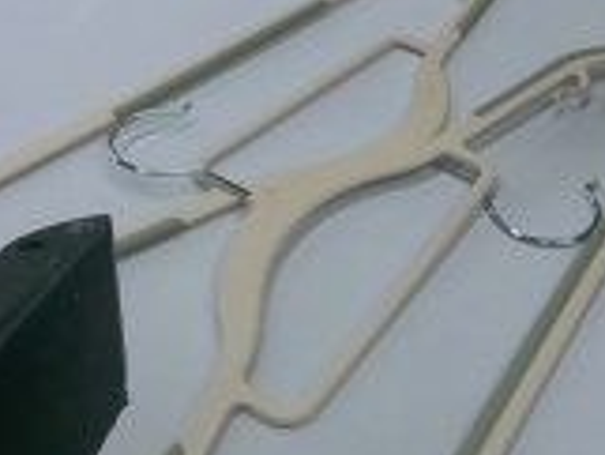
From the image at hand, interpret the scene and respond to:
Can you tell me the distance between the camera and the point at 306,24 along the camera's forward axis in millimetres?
446

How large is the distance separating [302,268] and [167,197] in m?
0.07

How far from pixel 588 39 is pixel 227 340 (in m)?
0.28

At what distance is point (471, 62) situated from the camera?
0.42 m

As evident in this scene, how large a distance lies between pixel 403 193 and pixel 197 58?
139mm

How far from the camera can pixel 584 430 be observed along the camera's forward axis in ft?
0.84

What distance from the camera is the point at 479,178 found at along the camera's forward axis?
343mm

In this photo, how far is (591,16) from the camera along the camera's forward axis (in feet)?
1.48

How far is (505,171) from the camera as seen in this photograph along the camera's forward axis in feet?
1.16

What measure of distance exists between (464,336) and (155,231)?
12.4cm

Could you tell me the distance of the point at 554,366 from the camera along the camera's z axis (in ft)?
0.91

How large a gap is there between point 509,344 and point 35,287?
0.23 m

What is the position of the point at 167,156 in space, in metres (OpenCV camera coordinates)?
(-0.058, -0.031, 0.359)

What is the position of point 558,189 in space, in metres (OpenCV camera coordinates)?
(0.110, -0.016, 0.342)

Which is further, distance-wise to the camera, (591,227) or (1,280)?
(591,227)

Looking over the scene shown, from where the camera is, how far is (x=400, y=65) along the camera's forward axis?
41.6 cm

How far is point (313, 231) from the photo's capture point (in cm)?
32.4

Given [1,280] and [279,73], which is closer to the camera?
[1,280]

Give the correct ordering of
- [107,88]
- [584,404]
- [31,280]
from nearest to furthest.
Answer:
[31,280] < [584,404] < [107,88]

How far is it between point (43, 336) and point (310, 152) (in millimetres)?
286

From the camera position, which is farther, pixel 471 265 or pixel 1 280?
pixel 471 265

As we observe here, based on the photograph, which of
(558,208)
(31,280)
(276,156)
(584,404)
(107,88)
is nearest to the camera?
(31,280)

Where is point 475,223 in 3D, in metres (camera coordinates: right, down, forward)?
(0.071, -0.002, 0.329)
